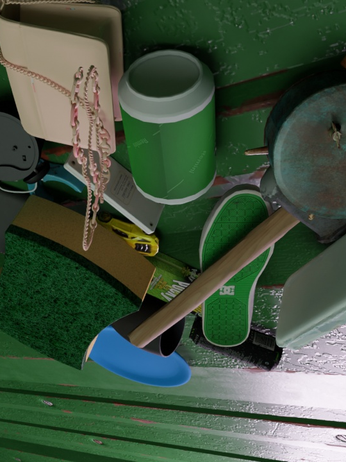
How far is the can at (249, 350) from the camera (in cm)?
90.0
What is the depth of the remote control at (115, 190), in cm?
69.8
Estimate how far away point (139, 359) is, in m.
1.091
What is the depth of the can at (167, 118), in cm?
57.2
